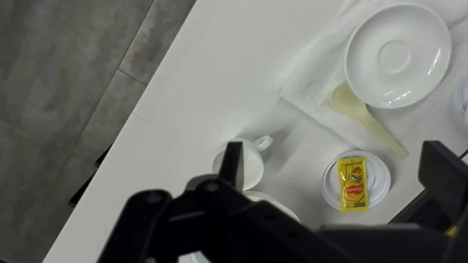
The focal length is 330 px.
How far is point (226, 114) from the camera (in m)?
0.417
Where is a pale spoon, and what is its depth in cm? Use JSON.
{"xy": [363, 119], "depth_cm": 40.7}
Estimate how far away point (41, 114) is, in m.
1.390
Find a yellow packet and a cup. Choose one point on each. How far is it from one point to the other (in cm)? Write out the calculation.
Yellow packet: pixel (353, 184), depth ≈ 43.9 cm
Cup: pixel (252, 165), depth ≈ 41.4 cm
Gap across the image ≈ 13.6 cm
Depth gap = 43.9 - 41.4 = 2.5 cm
Distance = √(gap across the image² + depth gap²) = √(13.6² + 2.5²) = 13.8 cm
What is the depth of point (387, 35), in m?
0.374
